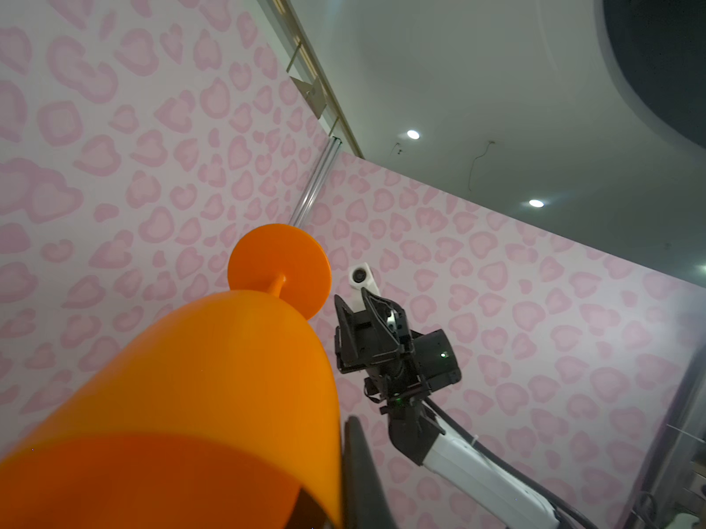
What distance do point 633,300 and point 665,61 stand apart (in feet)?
5.839

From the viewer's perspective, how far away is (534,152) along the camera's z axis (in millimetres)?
2262

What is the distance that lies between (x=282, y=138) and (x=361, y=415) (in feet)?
2.441

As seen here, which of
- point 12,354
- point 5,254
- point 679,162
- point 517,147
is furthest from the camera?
point 517,147

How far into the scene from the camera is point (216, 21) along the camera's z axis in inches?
20.45

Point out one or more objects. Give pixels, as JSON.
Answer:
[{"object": "glass", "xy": [200, 389]}]

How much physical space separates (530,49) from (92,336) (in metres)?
2.140

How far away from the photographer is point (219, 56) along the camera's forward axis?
21.63 inches

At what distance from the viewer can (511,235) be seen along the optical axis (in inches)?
32.02

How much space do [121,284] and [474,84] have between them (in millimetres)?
2182

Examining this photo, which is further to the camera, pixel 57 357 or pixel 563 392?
pixel 563 392

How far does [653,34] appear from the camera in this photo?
5.435ft

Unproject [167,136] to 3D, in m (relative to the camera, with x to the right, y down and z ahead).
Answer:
(-0.339, -0.218, 0.525)

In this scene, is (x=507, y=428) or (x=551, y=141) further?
(x=551, y=141)

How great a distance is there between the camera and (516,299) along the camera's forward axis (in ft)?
2.582

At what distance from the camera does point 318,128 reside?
0.886 m

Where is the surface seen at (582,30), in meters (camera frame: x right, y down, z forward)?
(1.057, -1.013, 1.427)

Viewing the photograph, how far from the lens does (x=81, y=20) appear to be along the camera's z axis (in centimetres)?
37.0
